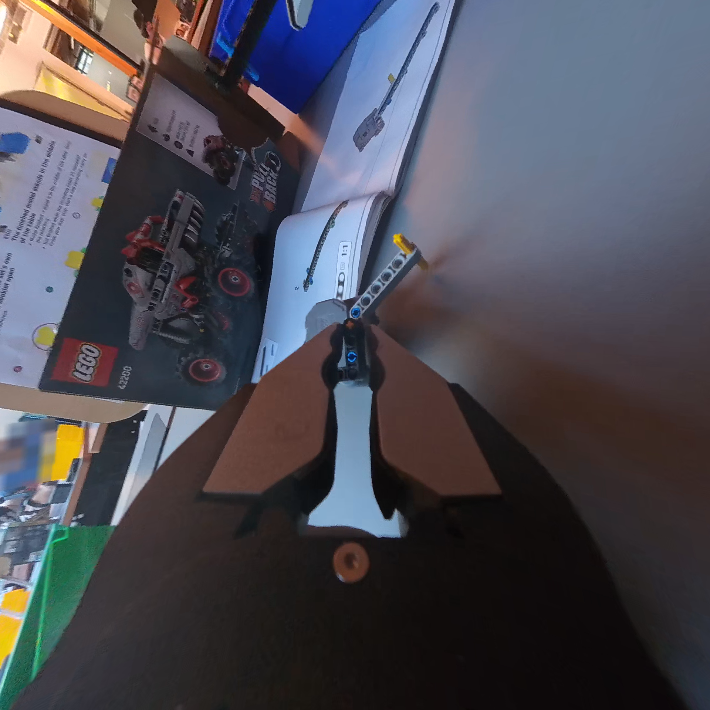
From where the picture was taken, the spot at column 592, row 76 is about 12.9 centimetres away.
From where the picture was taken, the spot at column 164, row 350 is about 24.1 centimetres away.
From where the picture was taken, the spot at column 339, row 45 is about 31.6 centimetres away.
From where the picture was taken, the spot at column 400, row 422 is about 8.1 centimetres away.
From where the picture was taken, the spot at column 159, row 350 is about 23.9 centimetres away.
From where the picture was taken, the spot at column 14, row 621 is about 147.6 centimetres away.
